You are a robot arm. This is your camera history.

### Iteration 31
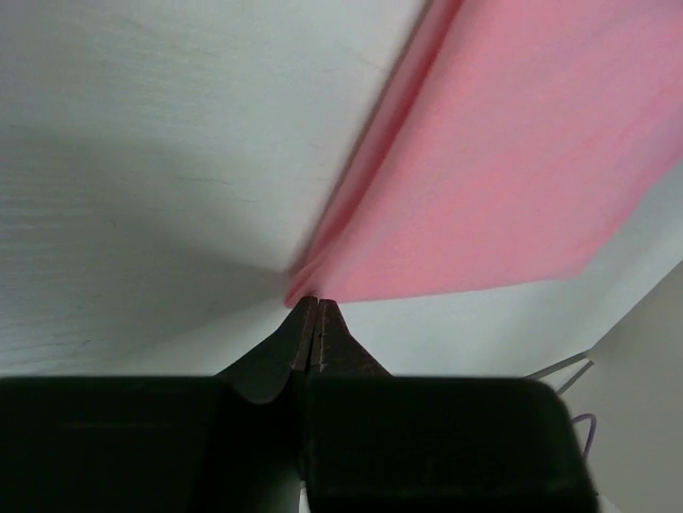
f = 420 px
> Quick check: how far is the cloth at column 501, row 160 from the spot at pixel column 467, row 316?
13.6 centimeters.
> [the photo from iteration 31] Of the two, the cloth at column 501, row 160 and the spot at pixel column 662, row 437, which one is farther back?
The spot at pixel column 662, row 437.

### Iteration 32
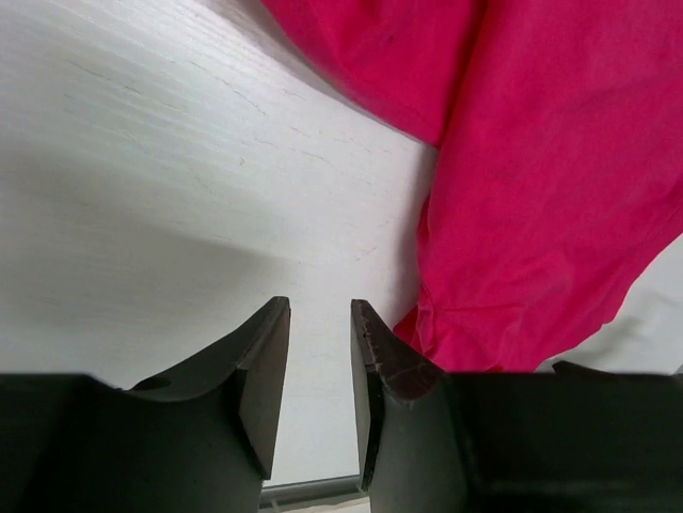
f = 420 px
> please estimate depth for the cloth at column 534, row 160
22.1 centimeters.
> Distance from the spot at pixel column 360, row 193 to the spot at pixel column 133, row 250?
9.9 centimeters.

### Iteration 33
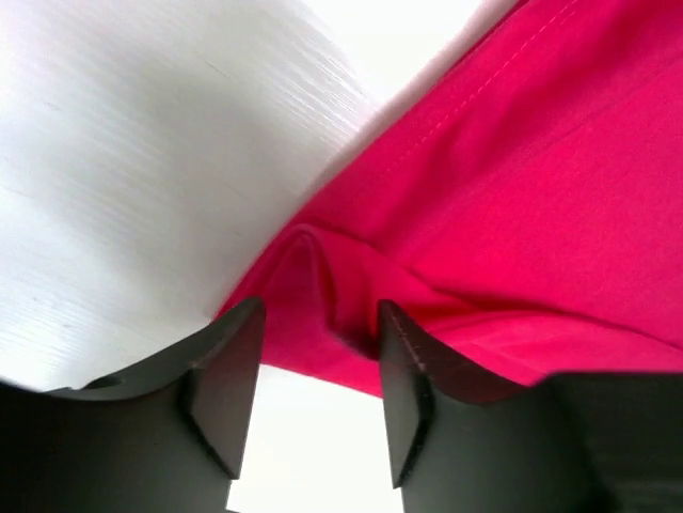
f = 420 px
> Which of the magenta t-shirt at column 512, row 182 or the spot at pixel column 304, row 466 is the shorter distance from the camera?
The magenta t-shirt at column 512, row 182.
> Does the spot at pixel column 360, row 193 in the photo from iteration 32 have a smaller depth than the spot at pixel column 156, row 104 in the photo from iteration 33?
No.

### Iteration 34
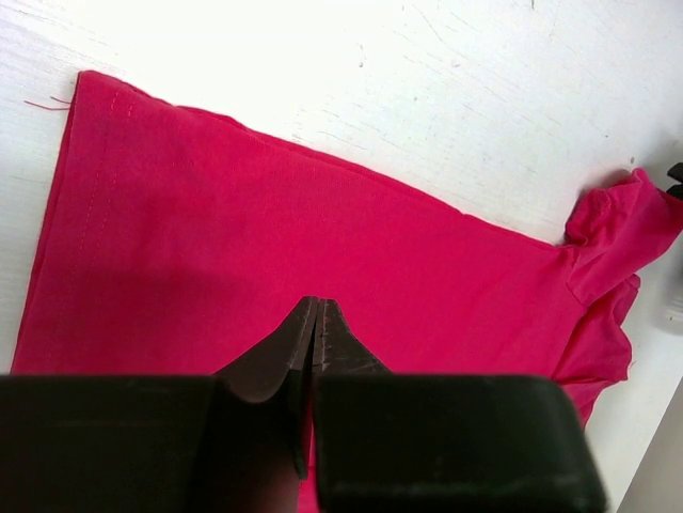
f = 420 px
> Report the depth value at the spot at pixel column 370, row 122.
24.6 centimeters.
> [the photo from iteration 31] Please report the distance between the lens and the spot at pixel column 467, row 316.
27.6 centimeters.
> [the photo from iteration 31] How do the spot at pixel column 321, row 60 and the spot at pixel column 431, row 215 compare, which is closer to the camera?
The spot at pixel column 321, row 60.
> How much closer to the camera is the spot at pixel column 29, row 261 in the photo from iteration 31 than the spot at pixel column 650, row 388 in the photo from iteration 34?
48.8 centimeters.
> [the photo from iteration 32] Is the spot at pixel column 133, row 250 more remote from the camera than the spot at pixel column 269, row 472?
Yes.
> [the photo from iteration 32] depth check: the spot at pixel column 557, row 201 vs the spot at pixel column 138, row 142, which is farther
The spot at pixel column 557, row 201.
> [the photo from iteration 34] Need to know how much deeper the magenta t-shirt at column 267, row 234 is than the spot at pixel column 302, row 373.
15.1 centimeters.
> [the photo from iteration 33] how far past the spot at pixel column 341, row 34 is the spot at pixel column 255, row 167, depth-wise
2.3 centimeters.
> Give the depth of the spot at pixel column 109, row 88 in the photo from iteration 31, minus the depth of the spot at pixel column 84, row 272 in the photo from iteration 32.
-7.3 centimeters.
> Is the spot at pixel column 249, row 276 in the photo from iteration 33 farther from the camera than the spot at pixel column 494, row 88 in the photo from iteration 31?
Yes.
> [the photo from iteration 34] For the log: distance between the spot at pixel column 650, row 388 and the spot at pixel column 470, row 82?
56.5 centimeters.
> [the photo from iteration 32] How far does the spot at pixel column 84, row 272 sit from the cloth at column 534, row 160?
21.8 centimeters.
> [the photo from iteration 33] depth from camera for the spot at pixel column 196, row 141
14.0 centimeters.
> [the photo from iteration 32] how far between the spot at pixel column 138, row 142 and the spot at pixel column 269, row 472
11.2 centimeters.
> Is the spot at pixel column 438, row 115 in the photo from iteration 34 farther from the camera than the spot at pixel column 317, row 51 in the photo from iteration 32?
Yes.
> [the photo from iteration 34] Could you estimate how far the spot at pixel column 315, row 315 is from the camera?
12.2 centimeters.
